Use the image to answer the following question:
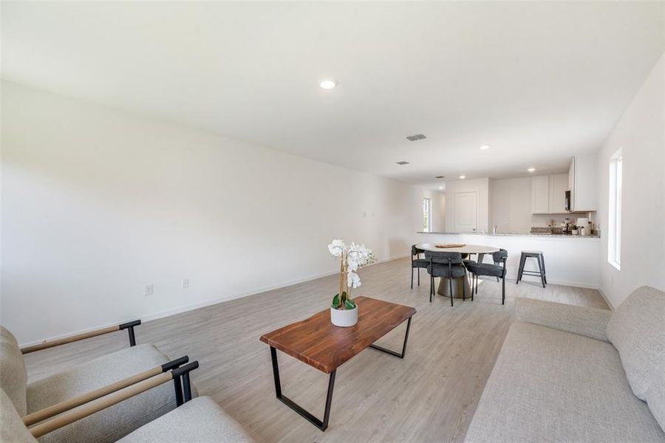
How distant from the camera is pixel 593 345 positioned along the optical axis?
1643mm

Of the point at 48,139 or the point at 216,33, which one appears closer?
the point at 216,33

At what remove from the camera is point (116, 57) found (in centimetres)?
210

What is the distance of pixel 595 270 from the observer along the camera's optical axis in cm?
461

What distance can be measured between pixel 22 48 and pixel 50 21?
579mm

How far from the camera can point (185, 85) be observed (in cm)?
252

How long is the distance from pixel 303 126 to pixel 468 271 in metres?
3.67

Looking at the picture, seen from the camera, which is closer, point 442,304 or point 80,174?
point 80,174

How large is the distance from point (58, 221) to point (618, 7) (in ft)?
16.2

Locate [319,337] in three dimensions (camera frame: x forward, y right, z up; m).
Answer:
(1.78, -0.09, -0.79)

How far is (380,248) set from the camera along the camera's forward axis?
7602 mm

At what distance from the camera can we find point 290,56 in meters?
2.08

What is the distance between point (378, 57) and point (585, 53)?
1.58 metres

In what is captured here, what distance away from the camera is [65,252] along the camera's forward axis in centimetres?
277

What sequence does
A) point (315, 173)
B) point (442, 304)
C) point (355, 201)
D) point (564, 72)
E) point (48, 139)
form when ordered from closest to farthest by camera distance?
point (564, 72), point (48, 139), point (442, 304), point (315, 173), point (355, 201)

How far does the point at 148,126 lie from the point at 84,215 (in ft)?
4.25

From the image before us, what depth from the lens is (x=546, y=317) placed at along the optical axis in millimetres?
1951

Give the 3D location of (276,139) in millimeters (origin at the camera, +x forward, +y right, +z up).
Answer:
(4133, -887, 1309)

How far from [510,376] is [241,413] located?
166 cm

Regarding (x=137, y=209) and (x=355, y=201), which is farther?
(x=355, y=201)

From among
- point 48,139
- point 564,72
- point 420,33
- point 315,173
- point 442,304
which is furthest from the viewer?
point 315,173

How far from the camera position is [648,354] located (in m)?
1.19

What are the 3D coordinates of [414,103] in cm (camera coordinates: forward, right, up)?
(287, 91, 130)
